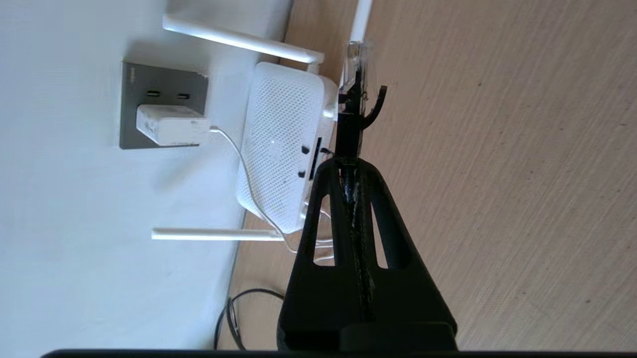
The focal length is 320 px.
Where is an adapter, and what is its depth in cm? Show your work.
Location: (171, 126)
Endpoints: (135, 124), (209, 127)
Span in the image = sqrt((209 - 135)**2 + (127 - 124)**2) = 74 px
Physical span ~ 7.1 cm
Depth = focal length * physical span / span in the image = 320 * 7.1 / 74 = 30.7 cm
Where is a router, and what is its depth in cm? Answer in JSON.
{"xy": [281, 144], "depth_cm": 39.3}
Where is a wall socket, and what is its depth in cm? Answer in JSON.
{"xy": [150, 89], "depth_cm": 31.9}
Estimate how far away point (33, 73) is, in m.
0.260
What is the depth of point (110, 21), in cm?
27.9
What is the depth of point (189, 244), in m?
0.467
